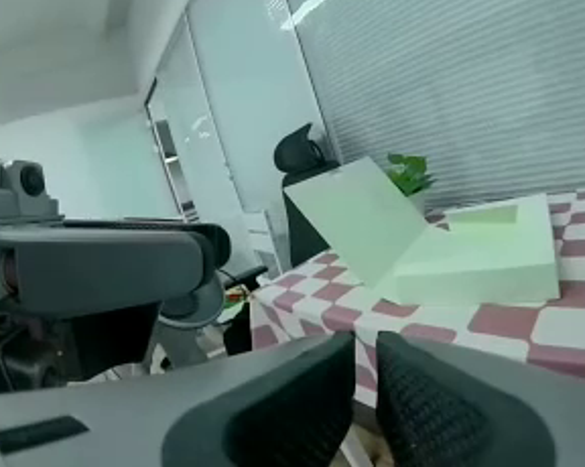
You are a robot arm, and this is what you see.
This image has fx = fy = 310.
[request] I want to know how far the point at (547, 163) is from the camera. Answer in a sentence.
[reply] That's 0.632 meters.
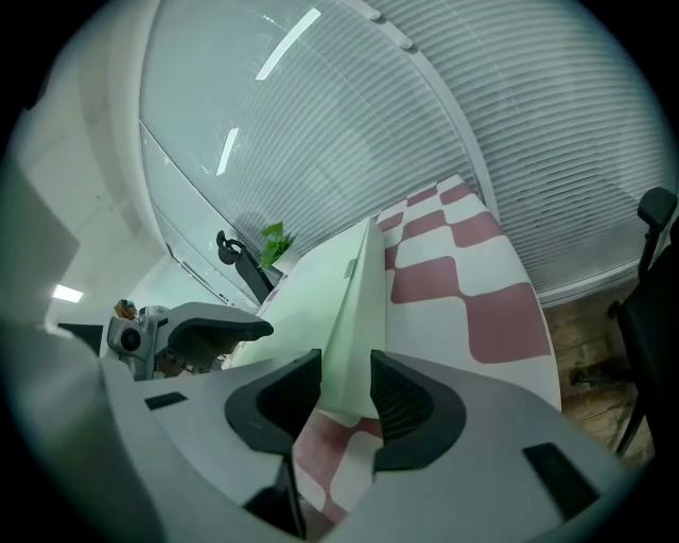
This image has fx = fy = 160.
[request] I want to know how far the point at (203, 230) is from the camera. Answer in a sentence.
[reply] That's 1.054 meters.
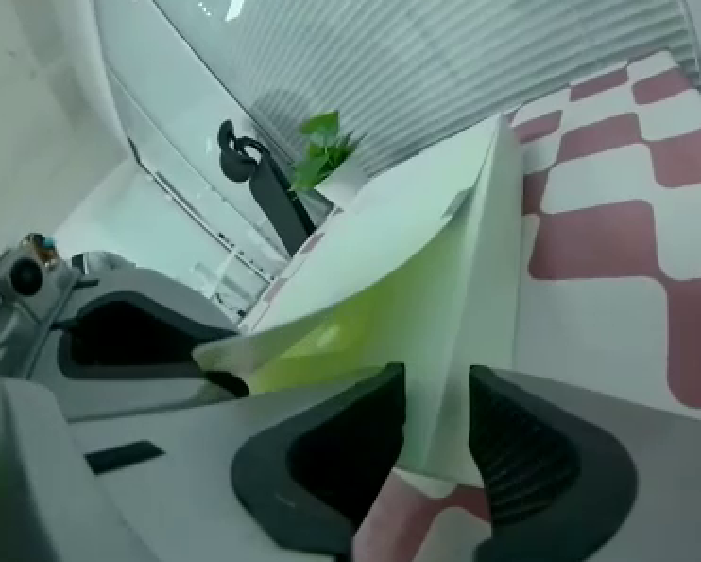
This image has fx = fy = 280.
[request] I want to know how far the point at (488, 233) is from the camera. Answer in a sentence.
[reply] That's 0.161 meters.
